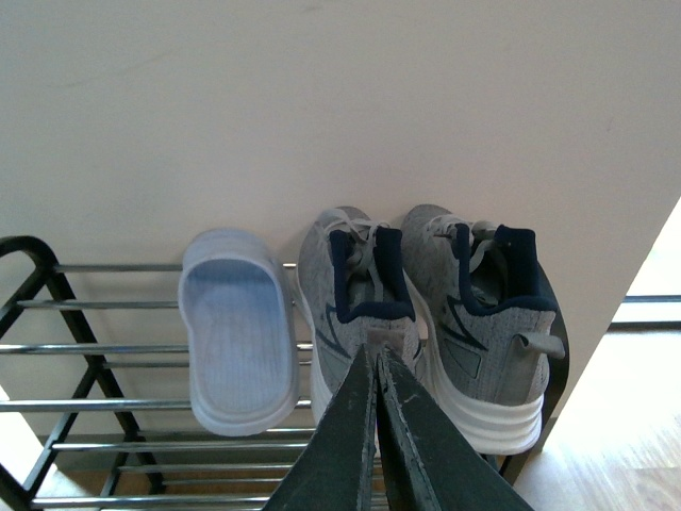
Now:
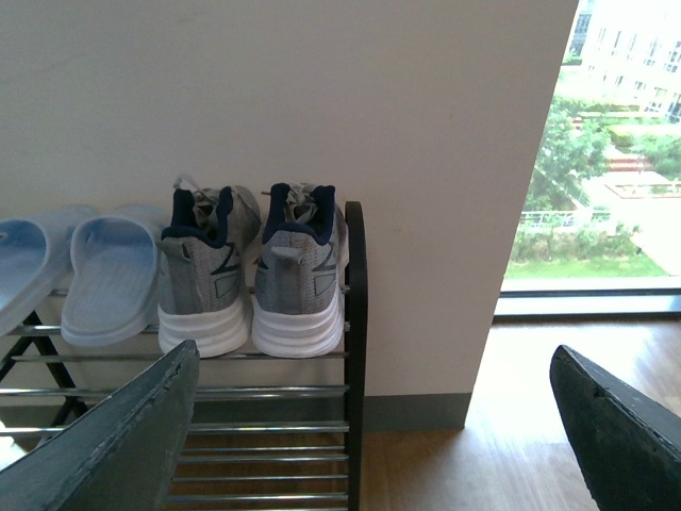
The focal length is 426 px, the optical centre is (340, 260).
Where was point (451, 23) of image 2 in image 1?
[470, 18]
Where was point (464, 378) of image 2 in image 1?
hidden
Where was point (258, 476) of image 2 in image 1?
out of view
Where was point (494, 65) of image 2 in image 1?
[521, 70]
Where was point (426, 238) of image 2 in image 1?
hidden
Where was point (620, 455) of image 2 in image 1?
on the gripper
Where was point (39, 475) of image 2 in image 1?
on the gripper
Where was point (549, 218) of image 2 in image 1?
hidden
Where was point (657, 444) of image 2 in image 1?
on the gripper
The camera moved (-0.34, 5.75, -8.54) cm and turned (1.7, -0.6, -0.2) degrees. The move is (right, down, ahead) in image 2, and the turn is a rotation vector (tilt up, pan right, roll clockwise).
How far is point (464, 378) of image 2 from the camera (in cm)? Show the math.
Match in image 1: hidden, so can't triangulate
Estimated depth ≈ 77.0 cm
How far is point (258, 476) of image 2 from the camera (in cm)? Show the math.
Match in image 1: out of view, so can't triangulate
Estimated depth ≈ 80.1 cm
